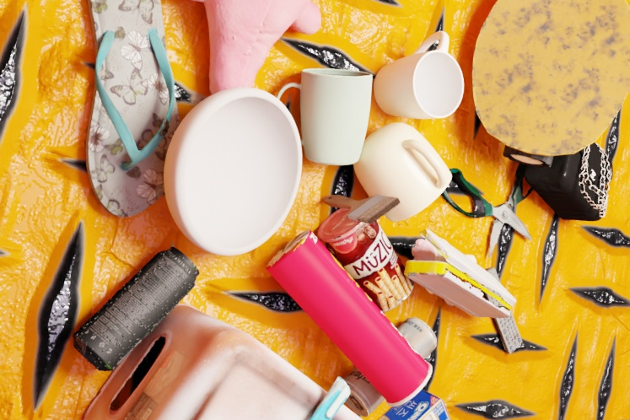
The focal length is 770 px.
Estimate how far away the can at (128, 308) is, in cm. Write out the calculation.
Endpoints: (85, 359), (187, 257)
Actual size: about 14.6 cm
Size in the image = sqrt((187 - 85)^2 + (359 - 257)^2) = 144 px
Depth = focal length * actual size / size in the image = 770 * 14.6 / 144 = 78.1 cm
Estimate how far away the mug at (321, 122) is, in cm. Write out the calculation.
Endpoints: (324, 68), (324, 164)
Actual size: about 11.2 cm
Size in the image = 164 - 68 = 96 px
Depth = focal length * actual size / size in the image = 770 * 11.2 / 96 = 89.8 cm
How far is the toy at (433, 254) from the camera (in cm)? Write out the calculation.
Endpoints: (427, 239), (446, 302)
Actual size: about 8.9 cm
Size in the image = sqrt((446 - 427)^2 + (302 - 239)^2) = 66 px
Depth = focal length * actual size / size in the image = 770 * 8.9 / 66 = 103.8 cm
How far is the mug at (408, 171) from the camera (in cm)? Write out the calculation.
Endpoints: (369, 134), (429, 205)
Actual size: about 11.2 cm
Size in the image = sqrt((429 - 369)^2 + (205 - 134)^2) = 93 px
Depth = focal length * actual size / size in the image = 770 * 11.2 / 93 = 92.7 cm
